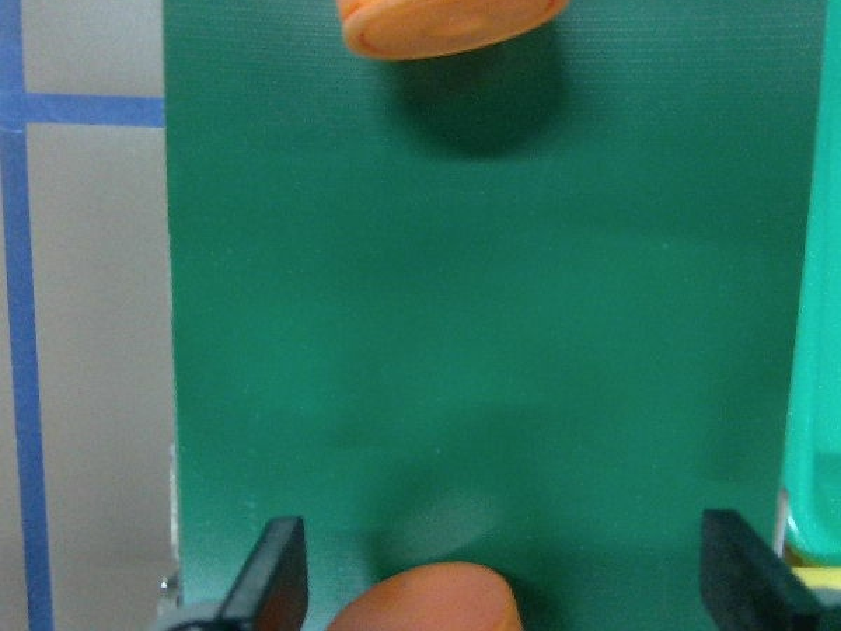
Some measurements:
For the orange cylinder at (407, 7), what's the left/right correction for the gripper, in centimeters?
2.0 centimeters to the left.
